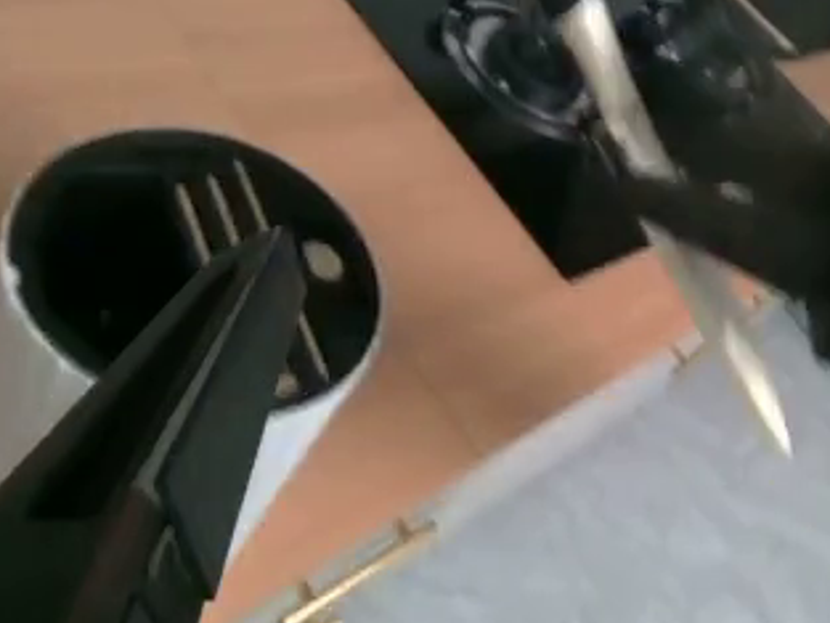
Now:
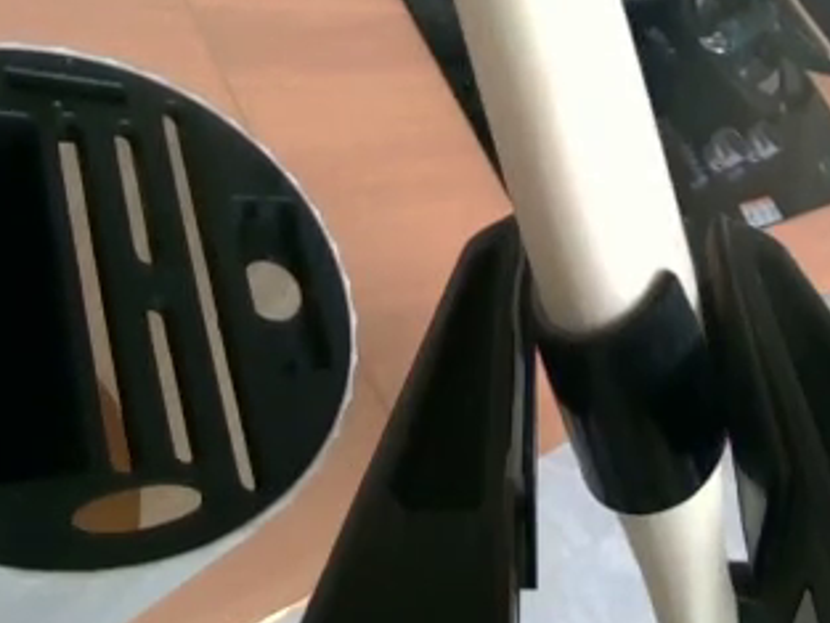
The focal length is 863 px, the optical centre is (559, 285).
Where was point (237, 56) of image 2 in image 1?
[269, 131]
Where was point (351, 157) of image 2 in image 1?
[371, 195]
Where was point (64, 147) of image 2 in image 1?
[179, 185]
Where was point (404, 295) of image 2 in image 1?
[429, 296]
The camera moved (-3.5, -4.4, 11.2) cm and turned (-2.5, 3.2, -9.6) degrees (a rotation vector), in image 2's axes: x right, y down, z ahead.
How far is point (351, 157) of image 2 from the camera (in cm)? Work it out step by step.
In image 1: (371, 195)
Lens distortion: small
Corrected for the turn = (371, 195) rotated by (2.5, -3.2, 9.6) degrees = (340, 121)
Parallax in y = 121 − 157 = -36 px
Pixels from centre = 121 − 285 = -164 px
Depth = (focal length × move down − pixels from centre × move ahead) ÷ parallax = (863 × (-4.4) − (-164) × 11.2) ÷ (-36) = (-3797.2 − (-1836.8)) ÷ (-36) = -1960.4 ÷ (-36) = 54.5 cm
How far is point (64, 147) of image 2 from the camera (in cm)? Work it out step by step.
In image 1: (179, 185)
Lens distortion: small
Corrected for the turn = (179, 185) rotated by (2.5, -3.2, 9.6) degrees = (143, 75)
Parallax in x = 143 − 64 = 79 px
Pixels from centre = 143 − 559 = -416 px
Depth = (focal length × move right − pixels from centre × move ahead) ÷ parallax = (863 × (-3.5) − (-416) × 11.2) ÷ 79 = (-3020.5 − (-4659.2)) ÷ 79 = 1638.7 ÷ 79 = 20.7 cm
